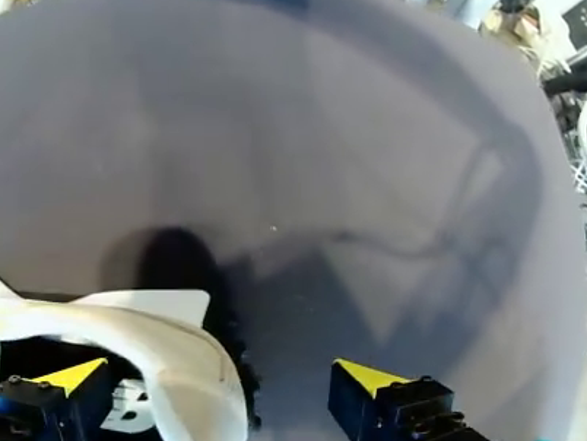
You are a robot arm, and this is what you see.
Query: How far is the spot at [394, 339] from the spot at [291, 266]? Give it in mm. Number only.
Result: 99
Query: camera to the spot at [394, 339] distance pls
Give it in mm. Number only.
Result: 210
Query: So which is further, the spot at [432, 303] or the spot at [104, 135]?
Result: spot at [432, 303]
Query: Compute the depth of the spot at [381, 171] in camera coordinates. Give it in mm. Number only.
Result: 233
